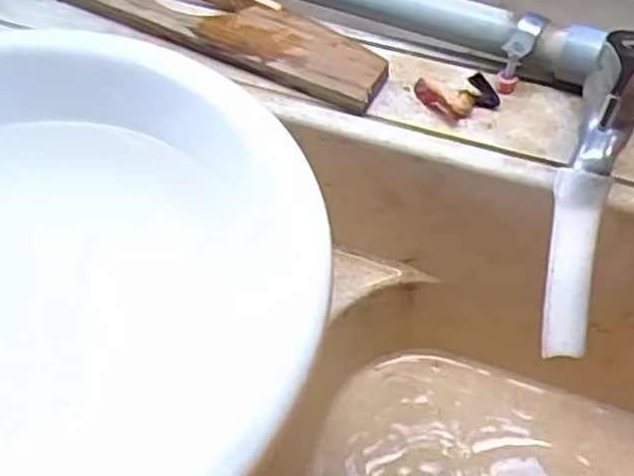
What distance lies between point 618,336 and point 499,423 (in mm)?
113

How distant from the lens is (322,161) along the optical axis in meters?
0.41

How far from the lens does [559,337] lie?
0.31 m

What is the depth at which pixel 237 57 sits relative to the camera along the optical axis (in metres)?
0.40

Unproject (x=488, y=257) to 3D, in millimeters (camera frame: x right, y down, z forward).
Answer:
(99, 11, 414)

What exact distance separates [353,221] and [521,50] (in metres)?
0.14

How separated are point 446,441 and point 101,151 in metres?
0.30

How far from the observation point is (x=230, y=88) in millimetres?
394

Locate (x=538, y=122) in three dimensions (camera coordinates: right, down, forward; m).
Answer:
(0.116, -0.060, 0.370)

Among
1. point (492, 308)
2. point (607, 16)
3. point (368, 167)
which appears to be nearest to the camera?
point (368, 167)

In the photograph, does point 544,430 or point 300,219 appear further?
point 544,430

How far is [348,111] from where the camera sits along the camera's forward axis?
1.249 ft

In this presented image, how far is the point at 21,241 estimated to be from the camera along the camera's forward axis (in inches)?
18.84

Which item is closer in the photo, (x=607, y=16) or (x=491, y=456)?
(x=491, y=456)

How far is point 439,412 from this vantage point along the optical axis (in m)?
0.50

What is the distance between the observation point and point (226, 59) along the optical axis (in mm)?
404

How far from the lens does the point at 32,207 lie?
1.549 feet

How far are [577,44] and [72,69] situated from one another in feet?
0.93

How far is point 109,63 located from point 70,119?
0.170 feet

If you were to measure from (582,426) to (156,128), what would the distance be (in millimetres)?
339

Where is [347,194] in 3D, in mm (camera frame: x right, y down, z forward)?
(18, -25, 418)

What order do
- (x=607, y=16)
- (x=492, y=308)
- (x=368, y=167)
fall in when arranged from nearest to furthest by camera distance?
(x=368, y=167)
(x=492, y=308)
(x=607, y=16)

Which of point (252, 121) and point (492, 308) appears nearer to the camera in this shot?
point (252, 121)
